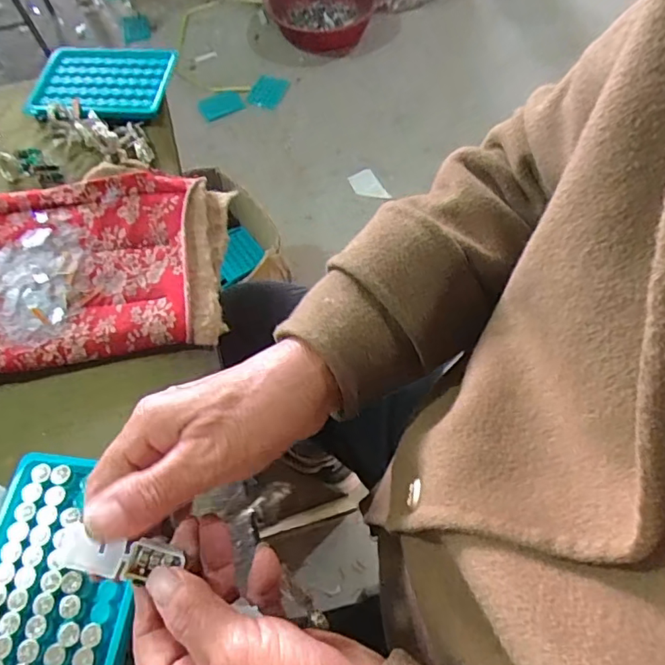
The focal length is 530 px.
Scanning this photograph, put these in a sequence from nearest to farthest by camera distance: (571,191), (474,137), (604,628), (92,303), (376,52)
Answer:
(604,628) < (571,191) < (92,303) < (376,52) < (474,137)

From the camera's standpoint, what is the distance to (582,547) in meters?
0.18

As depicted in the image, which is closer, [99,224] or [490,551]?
[490,551]

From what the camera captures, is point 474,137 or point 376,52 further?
point 474,137

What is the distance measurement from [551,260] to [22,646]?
0.33m

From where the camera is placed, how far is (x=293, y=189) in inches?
55.26

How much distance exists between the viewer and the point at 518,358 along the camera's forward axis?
250 mm

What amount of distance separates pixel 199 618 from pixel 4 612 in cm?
14.9

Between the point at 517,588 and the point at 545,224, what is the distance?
0.444ft

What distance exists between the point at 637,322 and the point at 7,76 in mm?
2018

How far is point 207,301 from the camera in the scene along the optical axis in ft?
1.29

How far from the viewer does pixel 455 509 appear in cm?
21.0

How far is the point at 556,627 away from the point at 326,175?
141.6cm

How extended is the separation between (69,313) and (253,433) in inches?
9.08

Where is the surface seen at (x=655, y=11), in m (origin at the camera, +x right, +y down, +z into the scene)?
(0.103, -0.102, 0.170)

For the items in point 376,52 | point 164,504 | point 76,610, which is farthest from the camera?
point 376,52

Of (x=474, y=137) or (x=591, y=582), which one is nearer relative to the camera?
(x=591, y=582)

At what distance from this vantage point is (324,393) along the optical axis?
10.11 inches

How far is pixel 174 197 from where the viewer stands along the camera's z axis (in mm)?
435

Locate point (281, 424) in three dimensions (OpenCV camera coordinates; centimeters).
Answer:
(-2.3, 4.2, 24.6)

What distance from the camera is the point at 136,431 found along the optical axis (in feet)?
0.81

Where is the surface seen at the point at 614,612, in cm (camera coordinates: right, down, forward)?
(8.9, 8.8, 16.8)

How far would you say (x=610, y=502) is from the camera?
0.18 metres
